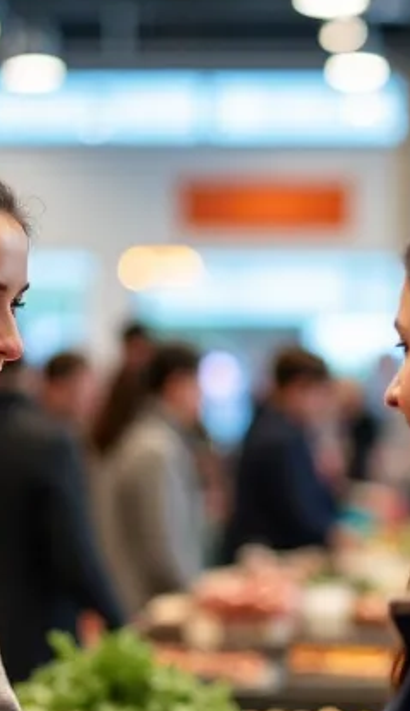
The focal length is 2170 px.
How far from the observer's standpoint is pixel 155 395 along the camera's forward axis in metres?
10.1

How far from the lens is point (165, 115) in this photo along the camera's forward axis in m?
22.1

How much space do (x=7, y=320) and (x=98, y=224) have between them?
64.0ft

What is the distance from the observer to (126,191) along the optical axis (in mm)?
22061

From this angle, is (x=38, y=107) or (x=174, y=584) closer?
(x=174, y=584)

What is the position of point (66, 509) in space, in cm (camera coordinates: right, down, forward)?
(-46, 51, 718)

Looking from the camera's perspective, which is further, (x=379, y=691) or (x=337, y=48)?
(x=337, y=48)

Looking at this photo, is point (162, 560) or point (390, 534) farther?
point (390, 534)

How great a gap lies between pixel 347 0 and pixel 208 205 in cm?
932

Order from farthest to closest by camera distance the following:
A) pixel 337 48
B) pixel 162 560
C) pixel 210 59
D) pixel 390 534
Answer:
pixel 210 59, pixel 337 48, pixel 390 534, pixel 162 560

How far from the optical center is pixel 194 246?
2206cm

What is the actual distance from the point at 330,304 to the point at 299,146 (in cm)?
165

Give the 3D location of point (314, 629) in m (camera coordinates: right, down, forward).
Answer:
(0.45, 1.12, 8.84)

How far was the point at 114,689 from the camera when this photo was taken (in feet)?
17.9

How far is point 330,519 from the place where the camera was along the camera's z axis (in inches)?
508

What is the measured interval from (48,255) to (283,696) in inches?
583

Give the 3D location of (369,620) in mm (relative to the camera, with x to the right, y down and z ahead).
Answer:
(675, 1083, 8821)

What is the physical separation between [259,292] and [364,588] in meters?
12.3

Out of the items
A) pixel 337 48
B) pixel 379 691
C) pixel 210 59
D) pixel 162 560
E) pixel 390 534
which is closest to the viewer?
pixel 379 691

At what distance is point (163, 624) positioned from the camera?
8.75 meters

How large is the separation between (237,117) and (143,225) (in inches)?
56.5

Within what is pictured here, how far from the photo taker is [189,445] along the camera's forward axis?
10.9 m

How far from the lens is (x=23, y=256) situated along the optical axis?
8.92 feet
